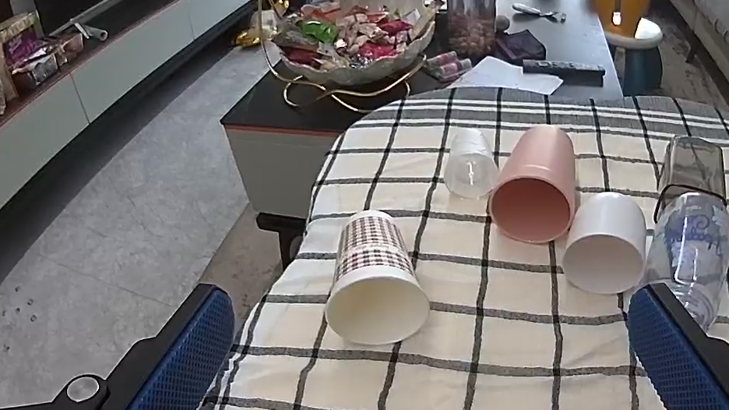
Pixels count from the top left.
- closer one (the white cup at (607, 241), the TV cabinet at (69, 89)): The white cup
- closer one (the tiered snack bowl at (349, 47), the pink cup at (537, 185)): The pink cup
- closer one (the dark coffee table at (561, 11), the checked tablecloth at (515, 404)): The checked tablecloth
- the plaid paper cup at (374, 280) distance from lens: 0.309 m
